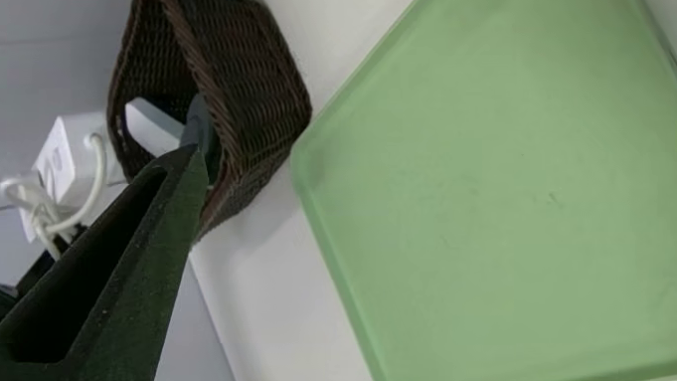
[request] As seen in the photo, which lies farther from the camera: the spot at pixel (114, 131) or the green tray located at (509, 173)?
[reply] the spot at pixel (114, 131)
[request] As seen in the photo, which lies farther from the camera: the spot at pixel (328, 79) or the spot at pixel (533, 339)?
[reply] the spot at pixel (328, 79)
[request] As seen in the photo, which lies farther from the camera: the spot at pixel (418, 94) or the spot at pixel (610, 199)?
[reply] the spot at pixel (418, 94)
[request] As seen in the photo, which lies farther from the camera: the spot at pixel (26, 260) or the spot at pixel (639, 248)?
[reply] the spot at pixel (26, 260)
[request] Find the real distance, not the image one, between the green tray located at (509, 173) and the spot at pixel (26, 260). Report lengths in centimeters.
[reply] 73.1cm
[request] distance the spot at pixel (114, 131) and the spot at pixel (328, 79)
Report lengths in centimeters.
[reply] 32.1cm
